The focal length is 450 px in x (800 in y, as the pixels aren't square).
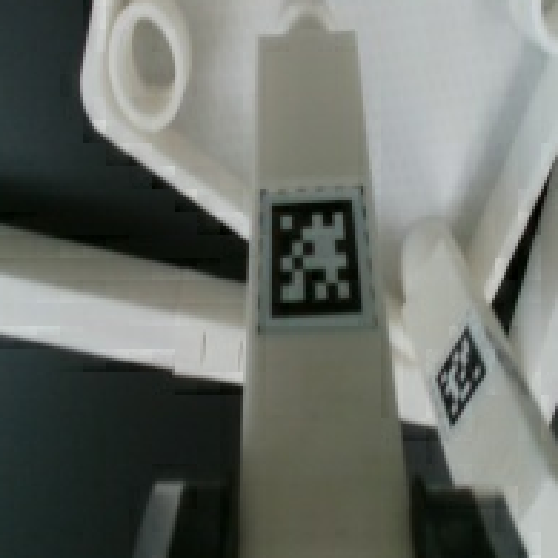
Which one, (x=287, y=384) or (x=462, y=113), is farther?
(x=462, y=113)

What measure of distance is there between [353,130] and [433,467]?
0.720ft

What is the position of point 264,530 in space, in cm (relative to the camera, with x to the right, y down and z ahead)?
(-0.2, 2.3, 7.4)

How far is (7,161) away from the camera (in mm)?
242

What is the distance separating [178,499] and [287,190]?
0.042 meters

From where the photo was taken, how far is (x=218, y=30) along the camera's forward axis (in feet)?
0.740

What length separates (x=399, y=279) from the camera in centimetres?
25.9

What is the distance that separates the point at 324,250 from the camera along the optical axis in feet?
0.301

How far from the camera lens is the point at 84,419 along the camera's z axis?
28.1cm

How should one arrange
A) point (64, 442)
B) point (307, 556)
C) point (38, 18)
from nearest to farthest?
point (307, 556) → point (38, 18) → point (64, 442)

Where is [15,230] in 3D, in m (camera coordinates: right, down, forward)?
(-0.140, -0.015, 0.247)

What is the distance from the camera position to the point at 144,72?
228 mm

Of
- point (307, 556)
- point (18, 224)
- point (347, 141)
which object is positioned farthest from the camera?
point (18, 224)

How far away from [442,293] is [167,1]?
6.27 inches

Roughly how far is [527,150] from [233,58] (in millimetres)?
160

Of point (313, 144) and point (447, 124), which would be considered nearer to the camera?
point (313, 144)

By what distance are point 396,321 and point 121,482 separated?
182 mm

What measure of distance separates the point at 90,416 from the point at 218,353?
0.305 ft

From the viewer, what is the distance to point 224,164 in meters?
0.242

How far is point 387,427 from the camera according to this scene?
7.9 centimetres

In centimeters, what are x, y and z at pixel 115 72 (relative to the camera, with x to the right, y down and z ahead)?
(-7.3, -5.2, 20.6)

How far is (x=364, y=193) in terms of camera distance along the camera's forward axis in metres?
0.097

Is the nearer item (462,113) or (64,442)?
(462,113)
